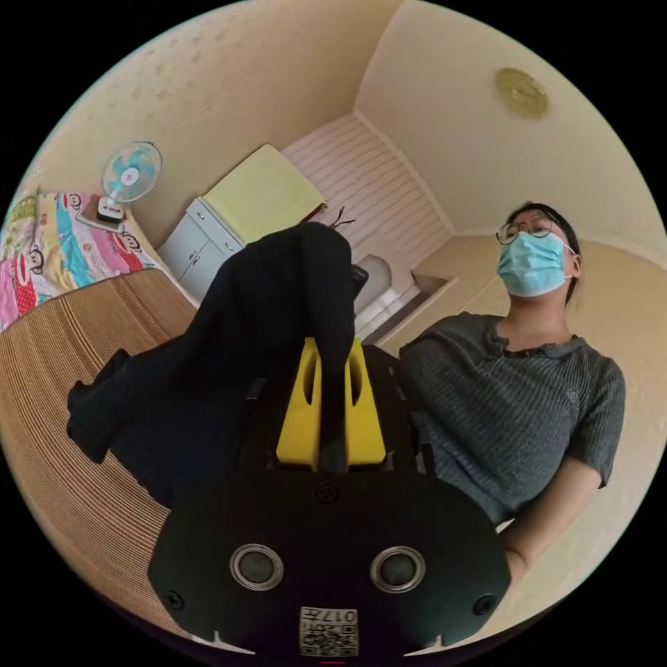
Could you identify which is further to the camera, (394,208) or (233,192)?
(394,208)

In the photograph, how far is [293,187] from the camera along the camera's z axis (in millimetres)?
1732

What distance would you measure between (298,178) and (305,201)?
301 millimetres

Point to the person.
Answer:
(514, 410)

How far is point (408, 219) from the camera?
2334 millimetres

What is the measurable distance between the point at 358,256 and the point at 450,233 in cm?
160.0

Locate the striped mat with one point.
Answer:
[48, 389]

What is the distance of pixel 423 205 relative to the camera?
2.284 meters

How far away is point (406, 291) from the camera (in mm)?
2712

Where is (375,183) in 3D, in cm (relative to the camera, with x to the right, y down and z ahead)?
(49.3, -204.0, 207.8)

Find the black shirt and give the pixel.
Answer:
(229,333)

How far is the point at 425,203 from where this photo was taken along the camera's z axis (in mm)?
2277

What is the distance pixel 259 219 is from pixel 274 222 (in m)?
0.169

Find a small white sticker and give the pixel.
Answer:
[327, 631]

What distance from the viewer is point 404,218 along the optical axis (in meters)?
2.322

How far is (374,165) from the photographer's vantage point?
197.0 cm

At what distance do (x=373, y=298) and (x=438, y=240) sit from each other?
1.385 meters

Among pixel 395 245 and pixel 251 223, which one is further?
pixel 395 245

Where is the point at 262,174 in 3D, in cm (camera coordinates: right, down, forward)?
(-82.3, -179.5, 159.6)

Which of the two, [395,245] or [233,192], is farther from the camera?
[395,245]

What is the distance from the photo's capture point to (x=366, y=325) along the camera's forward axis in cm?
278.5
